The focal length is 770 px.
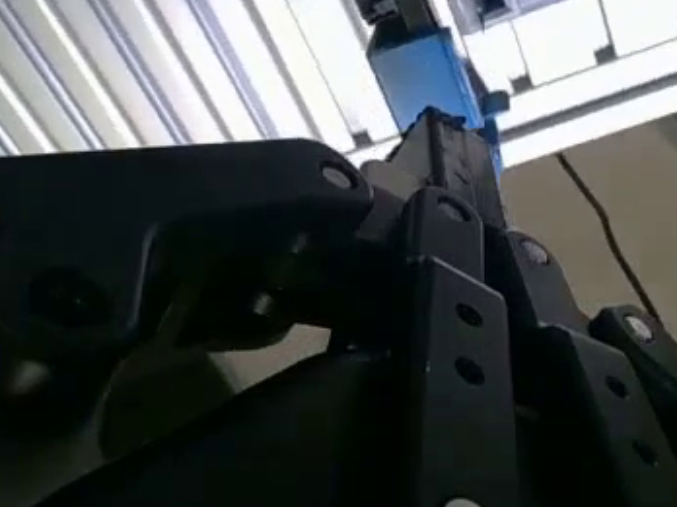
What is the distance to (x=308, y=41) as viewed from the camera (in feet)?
1.11

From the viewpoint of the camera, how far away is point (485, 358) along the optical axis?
0.09 meters

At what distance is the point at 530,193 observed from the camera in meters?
1.29

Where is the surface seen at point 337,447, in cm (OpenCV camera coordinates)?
(0.0, 1.9, 7.9)

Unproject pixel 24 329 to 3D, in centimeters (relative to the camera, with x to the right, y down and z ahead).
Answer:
(-2.7, 0.6, 7.0)

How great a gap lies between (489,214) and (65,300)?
76 mm

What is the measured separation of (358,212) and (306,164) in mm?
10

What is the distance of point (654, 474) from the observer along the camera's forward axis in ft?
0.26

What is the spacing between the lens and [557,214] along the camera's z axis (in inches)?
52.09

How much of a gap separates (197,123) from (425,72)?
8.50 inches

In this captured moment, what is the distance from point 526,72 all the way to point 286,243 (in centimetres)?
26.4

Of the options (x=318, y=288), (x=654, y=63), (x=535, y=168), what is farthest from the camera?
(x=535, y=168)

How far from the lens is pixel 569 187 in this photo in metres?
1.28

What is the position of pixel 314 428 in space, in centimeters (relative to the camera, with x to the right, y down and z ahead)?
(-0.2, 1.7, 8.0)

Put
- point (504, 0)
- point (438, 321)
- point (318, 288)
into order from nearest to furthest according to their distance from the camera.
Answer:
point (438, 321), point (318, 288), point (504, 0)

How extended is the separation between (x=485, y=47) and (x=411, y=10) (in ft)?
0.57

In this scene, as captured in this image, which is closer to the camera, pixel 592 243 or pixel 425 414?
pixel 425 414

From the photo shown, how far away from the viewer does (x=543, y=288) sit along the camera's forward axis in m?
0.11

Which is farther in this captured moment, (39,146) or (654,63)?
(39,146)

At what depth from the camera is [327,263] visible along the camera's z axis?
111 millimetres

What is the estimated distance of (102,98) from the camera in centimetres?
36.8

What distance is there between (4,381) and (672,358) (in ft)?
0.28

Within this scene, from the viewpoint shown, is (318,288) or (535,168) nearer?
(318,288)
